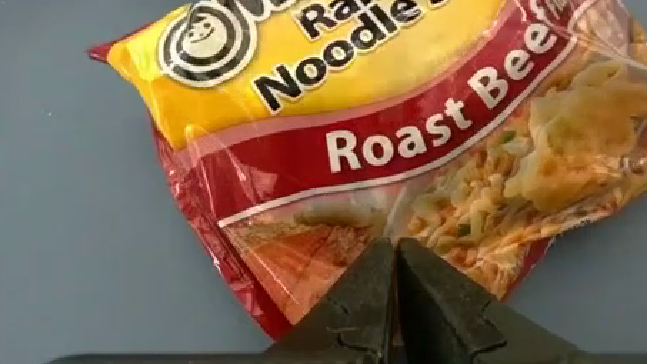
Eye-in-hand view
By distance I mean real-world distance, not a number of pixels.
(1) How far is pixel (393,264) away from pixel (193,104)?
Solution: approx. 56 mm
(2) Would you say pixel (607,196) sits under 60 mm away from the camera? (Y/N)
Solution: N
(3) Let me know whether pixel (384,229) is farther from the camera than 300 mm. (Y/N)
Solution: N
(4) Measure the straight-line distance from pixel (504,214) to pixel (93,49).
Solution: approx. 108 mm
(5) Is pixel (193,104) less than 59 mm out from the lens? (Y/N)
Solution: N
